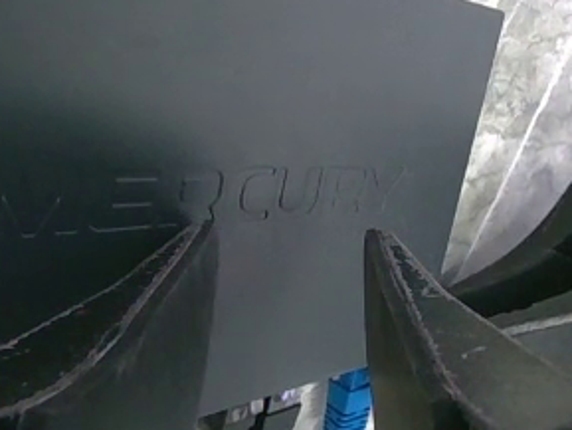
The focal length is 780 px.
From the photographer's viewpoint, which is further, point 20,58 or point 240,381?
point 240,381

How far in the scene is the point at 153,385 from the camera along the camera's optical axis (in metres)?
0.102

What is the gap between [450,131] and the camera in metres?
0.202

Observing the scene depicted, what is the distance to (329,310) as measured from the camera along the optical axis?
0.188 meters

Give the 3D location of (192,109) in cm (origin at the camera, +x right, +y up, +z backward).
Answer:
(-1.7, 1.9, -14.1)

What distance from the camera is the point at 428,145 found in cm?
19.7

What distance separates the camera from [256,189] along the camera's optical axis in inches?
6.28

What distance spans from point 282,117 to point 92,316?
0.233 feet

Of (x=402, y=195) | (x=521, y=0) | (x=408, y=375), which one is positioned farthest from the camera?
(x=521, y=0)

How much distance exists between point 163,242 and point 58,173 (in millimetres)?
27

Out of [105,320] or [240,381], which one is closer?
[105,320]

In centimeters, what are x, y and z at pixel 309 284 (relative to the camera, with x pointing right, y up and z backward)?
(0.6, -1.6, -18.1)

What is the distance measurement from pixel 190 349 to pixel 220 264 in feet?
0.104

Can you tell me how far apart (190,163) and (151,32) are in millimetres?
27

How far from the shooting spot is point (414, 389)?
7.8 centimetres

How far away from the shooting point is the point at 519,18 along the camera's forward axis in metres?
0.256

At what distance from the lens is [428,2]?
179 millimetres

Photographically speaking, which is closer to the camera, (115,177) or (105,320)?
(105,320)

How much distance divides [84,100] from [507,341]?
2.97 inches

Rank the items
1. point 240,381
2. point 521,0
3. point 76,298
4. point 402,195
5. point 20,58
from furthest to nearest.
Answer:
point 521,0 → point 402,195 → point 240,381 → point 76,298 → point 20,58

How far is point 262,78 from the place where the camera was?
0.151 metres

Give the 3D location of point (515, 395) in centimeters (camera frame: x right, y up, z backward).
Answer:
(2.1, -1.7, -7.3)

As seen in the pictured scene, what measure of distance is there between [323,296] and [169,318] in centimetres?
7.9
